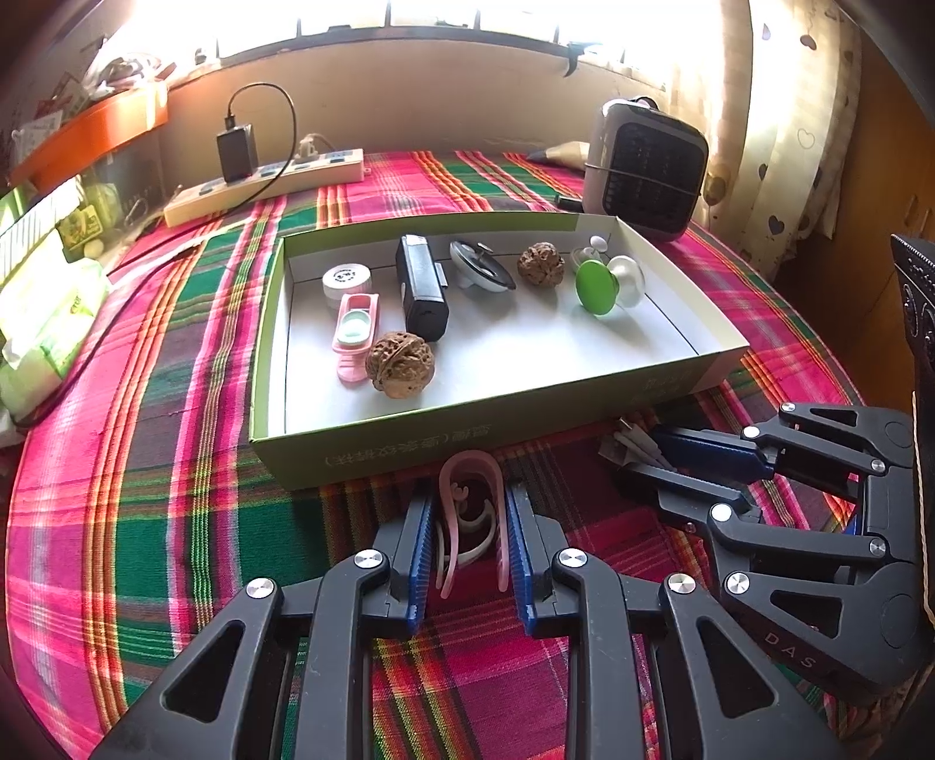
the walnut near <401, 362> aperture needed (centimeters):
2.7
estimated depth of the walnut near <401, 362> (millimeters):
139
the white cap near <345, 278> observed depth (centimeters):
17.7
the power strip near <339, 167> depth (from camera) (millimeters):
316
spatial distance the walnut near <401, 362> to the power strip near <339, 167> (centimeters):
31.6
